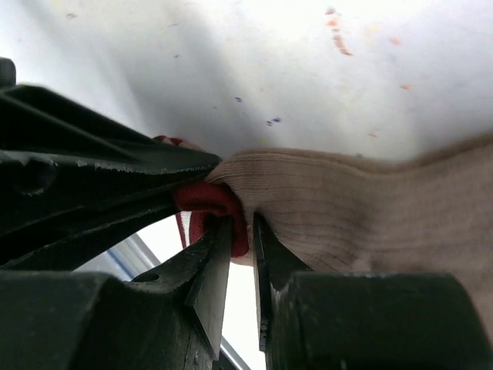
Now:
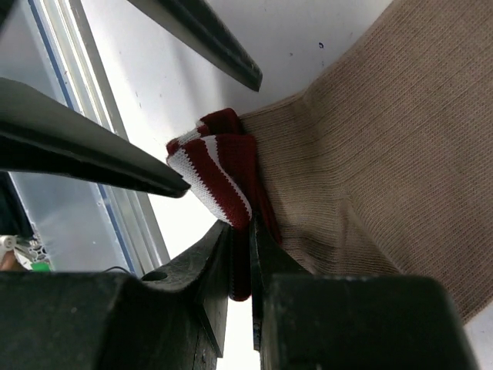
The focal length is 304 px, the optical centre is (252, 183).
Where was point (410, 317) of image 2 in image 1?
on the gripper
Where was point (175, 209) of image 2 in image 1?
[160, 236]
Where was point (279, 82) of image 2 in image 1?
[212, 131]
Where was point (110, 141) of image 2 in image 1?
moved
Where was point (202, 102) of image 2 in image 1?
hidden
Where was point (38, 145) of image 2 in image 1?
moved
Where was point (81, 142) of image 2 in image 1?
moved
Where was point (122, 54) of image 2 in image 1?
hidden
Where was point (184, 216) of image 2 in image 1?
[170, 241]
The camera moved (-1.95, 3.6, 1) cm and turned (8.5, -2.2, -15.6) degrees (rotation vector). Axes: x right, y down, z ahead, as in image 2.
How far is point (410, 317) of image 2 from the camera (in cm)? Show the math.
In image 1: it moves with the camera, so can't triangulate
Depth by eye ≈ 3.1 cm
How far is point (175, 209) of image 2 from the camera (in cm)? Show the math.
In image 1: (160, 236)
Lens distortion: small
Corrected for the turn = (160, 236) rotated by (-8.5, 2.2, 15.6) degrees = (153, 256)
Shift in y = 256 - 209 = 47 px
Pixels from centre = 256 - 183 = 73 px
Depth = (focal length · move down - pixels from centre · move ahead) / shift = (304 · 3.6 - 73 · 1) / 47 = (1094.4 - 73) / 47 = 1021.4 / 47 = 21.7 cm
